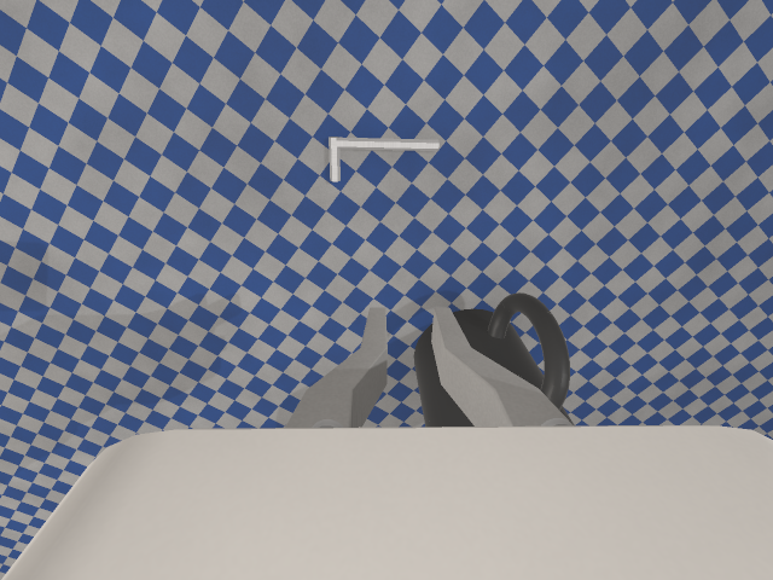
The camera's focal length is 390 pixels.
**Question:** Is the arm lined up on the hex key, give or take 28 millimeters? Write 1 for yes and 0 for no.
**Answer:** 0

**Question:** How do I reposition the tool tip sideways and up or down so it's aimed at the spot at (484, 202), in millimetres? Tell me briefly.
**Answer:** Move 50 millimeters right and 7 millimeters up to align with the spot at (484, 202).

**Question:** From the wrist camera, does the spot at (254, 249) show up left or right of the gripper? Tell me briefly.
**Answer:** Left, that's it.

